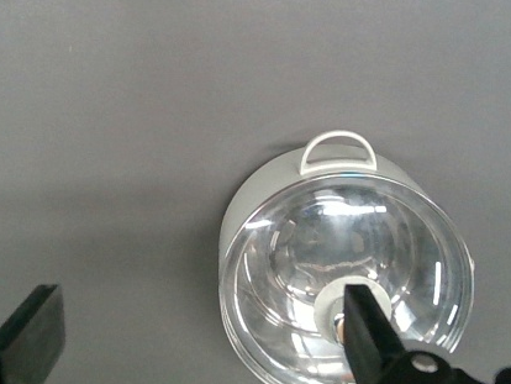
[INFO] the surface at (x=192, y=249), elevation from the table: 0 millimetres
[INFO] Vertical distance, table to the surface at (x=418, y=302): 84 millimetres
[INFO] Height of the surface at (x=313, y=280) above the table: 32 millimetres
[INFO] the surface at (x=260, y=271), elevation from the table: 55 millimetres
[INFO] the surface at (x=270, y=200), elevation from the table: 128 millimetres
